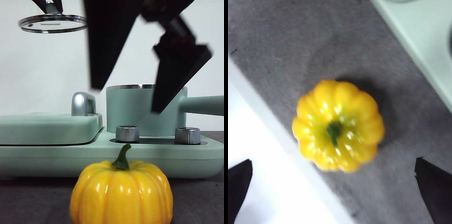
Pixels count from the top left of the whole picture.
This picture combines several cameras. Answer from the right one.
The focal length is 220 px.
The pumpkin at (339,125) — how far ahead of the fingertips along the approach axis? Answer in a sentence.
The pumpkin at (339,125) lies ahead of the gripper tips, along the gripper axis, by 6 centimetres.
